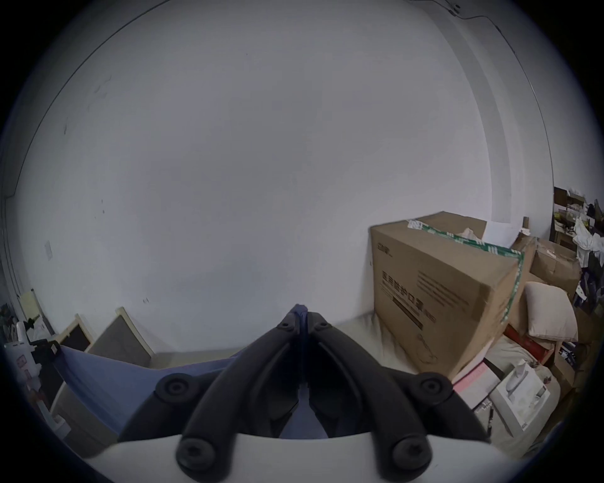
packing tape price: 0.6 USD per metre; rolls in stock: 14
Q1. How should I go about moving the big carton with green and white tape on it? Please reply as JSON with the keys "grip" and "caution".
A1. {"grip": "support it from underneath with both hands or two arms", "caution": "clear the loose items on and around it first, and don't lift it by the tape"}

Q2. Which lies at a shorter distance from the camera: the spot at pixel 380,381 or the spot at pixel 309,196?
A2. the spot at pixel 380,381

Q3. I need to know: is the large cardboard box at pixel 441,294 nearer the camera than the spot at pixel 285,131 is? Return a boolean.
A3. true

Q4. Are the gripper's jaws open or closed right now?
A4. Closed, or nearly so

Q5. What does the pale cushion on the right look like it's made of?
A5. Soft fabric

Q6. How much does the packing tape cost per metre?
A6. 0.6 USD

